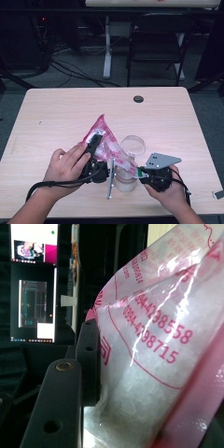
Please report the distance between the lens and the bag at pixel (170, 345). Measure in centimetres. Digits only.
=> 6.6
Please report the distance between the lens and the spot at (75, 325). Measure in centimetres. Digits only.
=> 127.3
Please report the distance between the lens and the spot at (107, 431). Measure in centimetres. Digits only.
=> 8.0
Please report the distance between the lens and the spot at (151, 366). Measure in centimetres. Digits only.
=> 7.0
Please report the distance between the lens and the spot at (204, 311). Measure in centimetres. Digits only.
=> 6.2
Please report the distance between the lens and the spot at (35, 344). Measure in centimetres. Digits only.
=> 175.2
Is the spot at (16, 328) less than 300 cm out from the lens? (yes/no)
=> Yes
